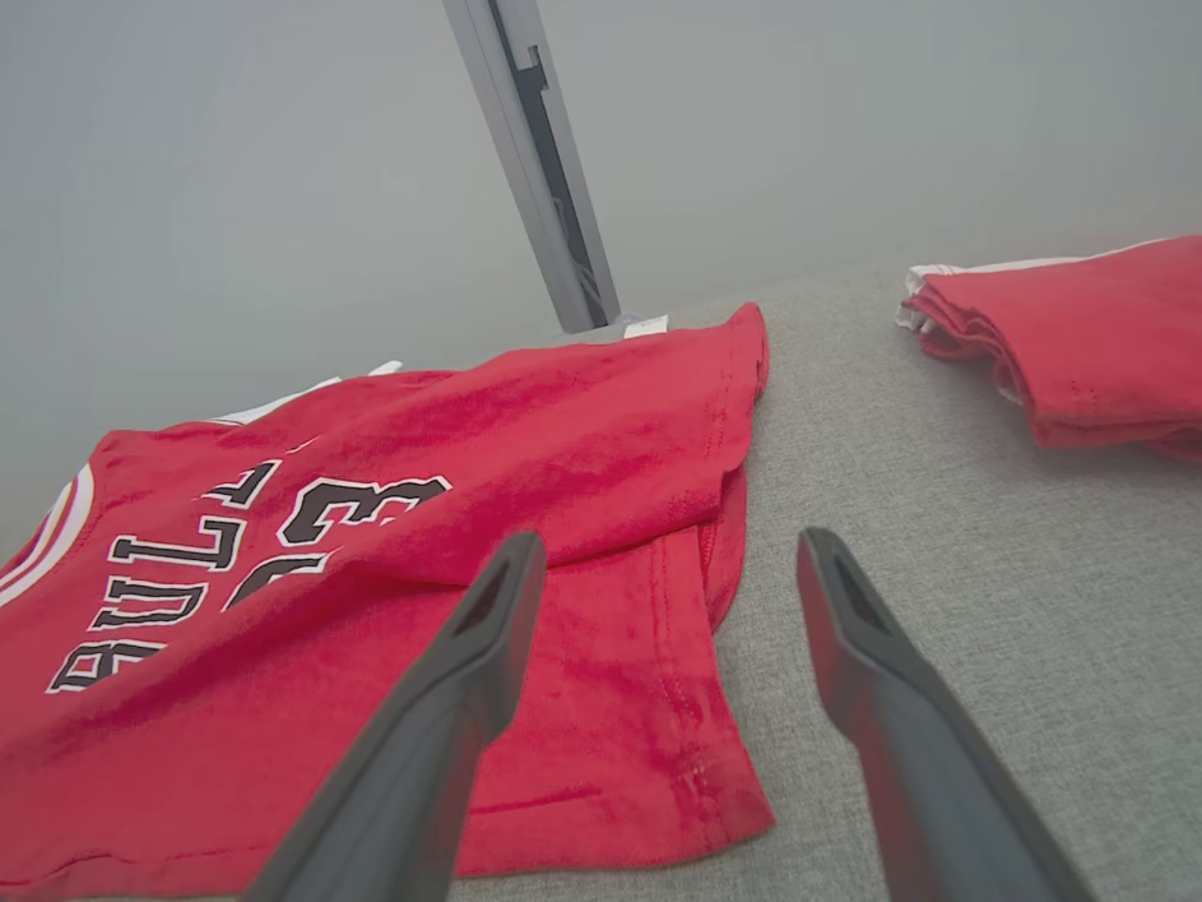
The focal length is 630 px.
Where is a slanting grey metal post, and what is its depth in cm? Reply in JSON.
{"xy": [495, 19], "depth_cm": 53.9}
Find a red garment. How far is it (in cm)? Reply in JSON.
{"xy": [105, 725], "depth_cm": 21.5}
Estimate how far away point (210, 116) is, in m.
0.55
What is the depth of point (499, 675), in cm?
8.4
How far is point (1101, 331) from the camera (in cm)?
21.8
